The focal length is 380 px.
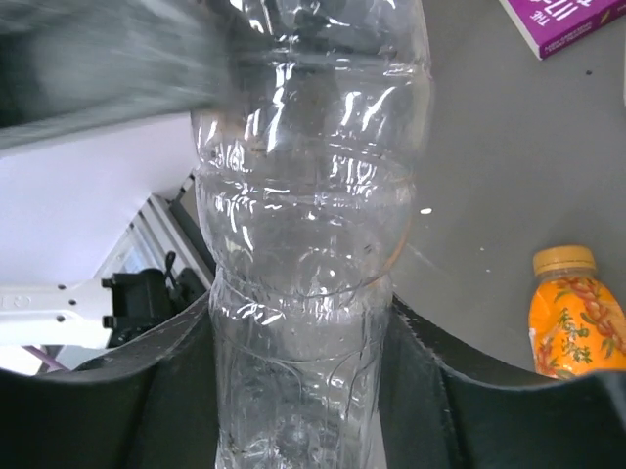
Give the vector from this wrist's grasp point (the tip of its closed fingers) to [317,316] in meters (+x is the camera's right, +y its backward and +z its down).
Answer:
(0.005, 0.046, 0.001)

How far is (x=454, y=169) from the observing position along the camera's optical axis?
399 millimetres

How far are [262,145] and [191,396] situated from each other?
0.062m

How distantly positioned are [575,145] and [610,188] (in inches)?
1.95

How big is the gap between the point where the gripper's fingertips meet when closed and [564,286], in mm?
224

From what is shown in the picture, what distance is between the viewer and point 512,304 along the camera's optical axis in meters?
0.335

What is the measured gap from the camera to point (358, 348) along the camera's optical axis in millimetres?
109

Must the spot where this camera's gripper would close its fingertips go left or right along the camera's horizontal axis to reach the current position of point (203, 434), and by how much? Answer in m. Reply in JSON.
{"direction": "left", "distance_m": 0.025}

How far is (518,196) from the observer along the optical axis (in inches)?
14.00

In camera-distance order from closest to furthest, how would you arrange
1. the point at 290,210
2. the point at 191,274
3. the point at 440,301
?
the point at 290,210
the point at 440,301
the point at 191,274

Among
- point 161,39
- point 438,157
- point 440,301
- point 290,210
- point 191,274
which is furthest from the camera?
point 191,274

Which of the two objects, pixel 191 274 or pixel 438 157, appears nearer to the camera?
pixel 438 157

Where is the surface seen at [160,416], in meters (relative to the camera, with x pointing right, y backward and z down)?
(-0.028, -0.070, 0.033)

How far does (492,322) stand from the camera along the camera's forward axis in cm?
34.1

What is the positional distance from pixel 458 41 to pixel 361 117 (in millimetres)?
423

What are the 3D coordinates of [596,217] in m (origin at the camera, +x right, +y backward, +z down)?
(0.237, -0.317, -0.017)

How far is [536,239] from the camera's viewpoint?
0.338 meters

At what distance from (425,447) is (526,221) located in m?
0.321

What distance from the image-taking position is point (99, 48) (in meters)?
0.067

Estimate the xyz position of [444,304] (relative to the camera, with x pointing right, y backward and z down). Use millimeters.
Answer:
(127, -368, 64)

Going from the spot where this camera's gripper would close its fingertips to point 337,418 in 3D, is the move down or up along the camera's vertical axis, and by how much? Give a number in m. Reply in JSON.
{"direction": "down", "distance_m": 0.033}

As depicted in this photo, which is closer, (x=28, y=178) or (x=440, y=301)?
(x=440, y=301)

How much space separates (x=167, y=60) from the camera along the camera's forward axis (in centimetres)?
6.2

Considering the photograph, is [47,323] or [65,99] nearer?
[65,99]

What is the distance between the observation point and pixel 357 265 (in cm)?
10.4

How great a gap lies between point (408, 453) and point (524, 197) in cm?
32.4

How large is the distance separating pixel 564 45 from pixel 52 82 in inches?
17.29
